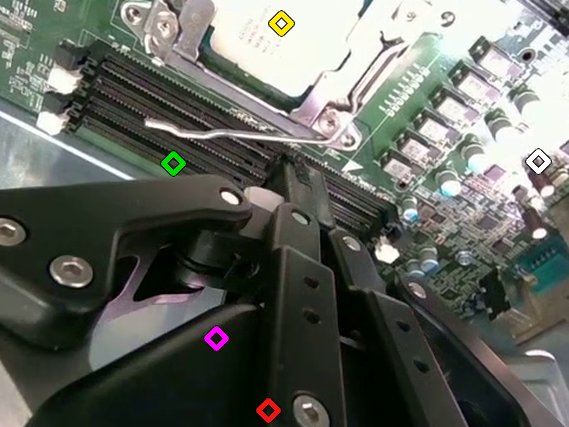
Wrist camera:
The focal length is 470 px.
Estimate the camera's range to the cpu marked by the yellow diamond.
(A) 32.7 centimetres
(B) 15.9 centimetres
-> (B)
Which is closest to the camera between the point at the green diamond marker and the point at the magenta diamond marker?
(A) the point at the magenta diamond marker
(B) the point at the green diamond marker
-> (A)
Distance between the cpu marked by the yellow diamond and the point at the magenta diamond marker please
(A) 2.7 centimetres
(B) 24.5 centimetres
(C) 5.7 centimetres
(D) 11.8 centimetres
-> (D)
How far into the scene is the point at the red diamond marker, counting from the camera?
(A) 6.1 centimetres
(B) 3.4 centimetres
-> (A)
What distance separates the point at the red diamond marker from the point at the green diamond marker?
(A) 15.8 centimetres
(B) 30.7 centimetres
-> (A)
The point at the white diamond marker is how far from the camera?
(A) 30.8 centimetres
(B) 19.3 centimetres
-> (B)
